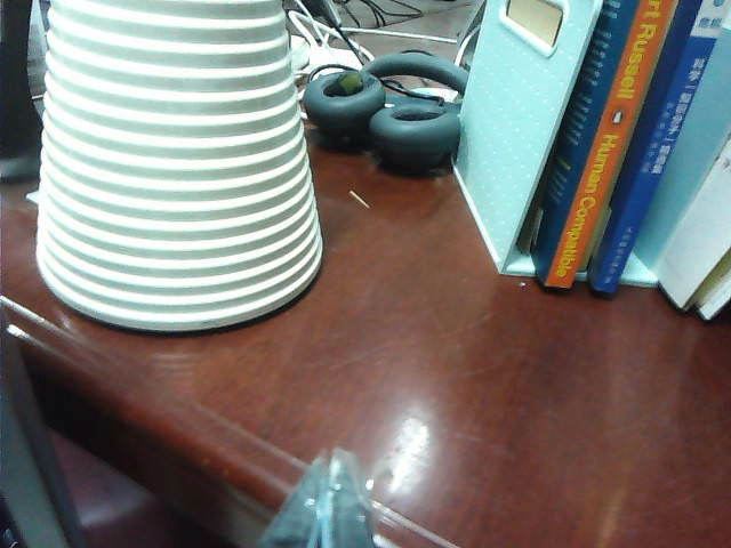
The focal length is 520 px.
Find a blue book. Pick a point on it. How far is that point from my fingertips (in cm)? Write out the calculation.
Where the fingertips would meet: pixel (324, 483), depth ≈ 9.5 cm
Blue book: pixel (693, 31), depth ≈ 26.1 cm
Ahead = object depth - fingertip depth = 26.1 - 9.5 = 16.6 cm
Right of the fingertips ≈ 17.0 cm
Down from the fingertips ≈ -16.1 cm
Straight-line distance = sqrt(ahead^2 + right^2 + down^2) = sqrt(16.6^2 + 17.0^2 + (-16.1)^2) = 28.7 cm
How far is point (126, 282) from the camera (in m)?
0.254
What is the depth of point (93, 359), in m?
0.245
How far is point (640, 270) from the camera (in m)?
0.382
